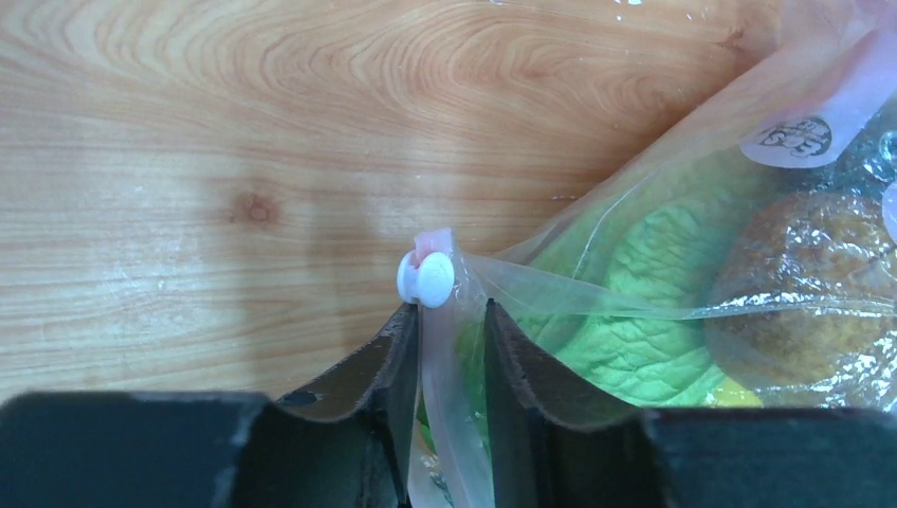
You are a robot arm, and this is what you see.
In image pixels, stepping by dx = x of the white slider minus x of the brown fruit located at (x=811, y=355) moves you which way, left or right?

left

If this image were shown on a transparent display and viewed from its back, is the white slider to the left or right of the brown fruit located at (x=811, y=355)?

right

